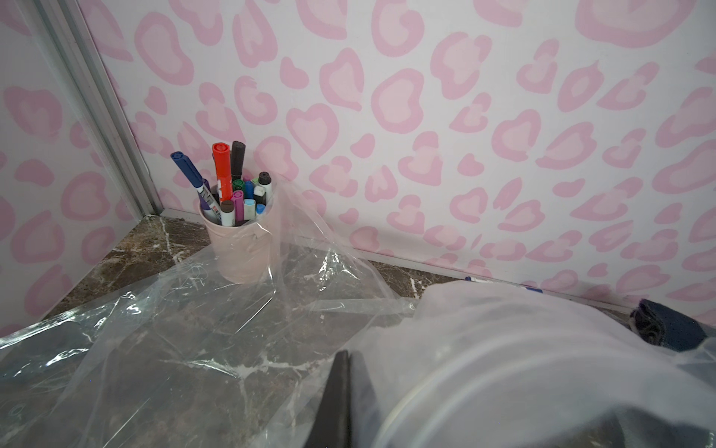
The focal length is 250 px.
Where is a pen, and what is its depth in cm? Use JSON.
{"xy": [222, 162], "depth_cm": 25.8}
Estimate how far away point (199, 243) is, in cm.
41.9
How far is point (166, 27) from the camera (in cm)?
29.4
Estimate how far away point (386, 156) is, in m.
0.365
